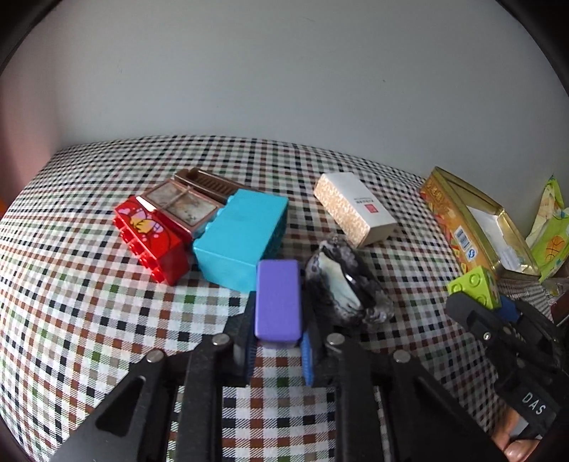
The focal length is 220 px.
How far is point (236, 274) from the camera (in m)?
0.11
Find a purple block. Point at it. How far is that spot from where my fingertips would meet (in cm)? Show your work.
Where the fingertips would meet: pixel (278, 298), depth ≈ 13.1 cm
Purple block: pixel (277, 308), depth ≈ 8.5 cm
Forward = object depth − fingertip depth = 8.5 − 13.1 = -4.6 cm
Right of the fingertips ≈ 0.0 cm
Down from the fingertips ≈ -0.8 cm
Total distance = √(forward² + right² + down²) = √((-4.6)² + 0.0² + (-0.8)²) = 4.7 cm
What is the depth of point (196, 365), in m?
0.06
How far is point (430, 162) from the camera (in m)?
0.29
